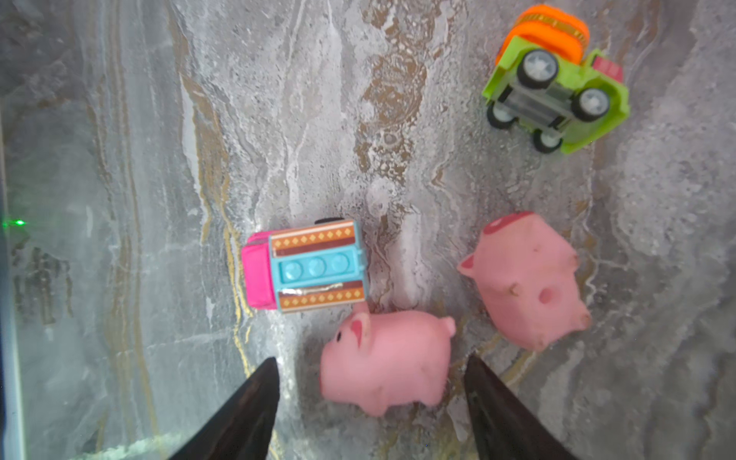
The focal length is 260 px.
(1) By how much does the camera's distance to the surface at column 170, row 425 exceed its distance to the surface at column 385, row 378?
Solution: 3.0 cm.
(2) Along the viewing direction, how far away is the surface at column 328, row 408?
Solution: I'd estimate 10.8 cm.
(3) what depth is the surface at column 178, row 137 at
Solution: Close to 12.5 cm.
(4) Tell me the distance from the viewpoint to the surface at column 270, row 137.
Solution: About 12.3 cm from the camera.
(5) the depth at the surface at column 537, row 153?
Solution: Roughly 11.7 cm.
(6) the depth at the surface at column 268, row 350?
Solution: The depth is 11.2 cm.
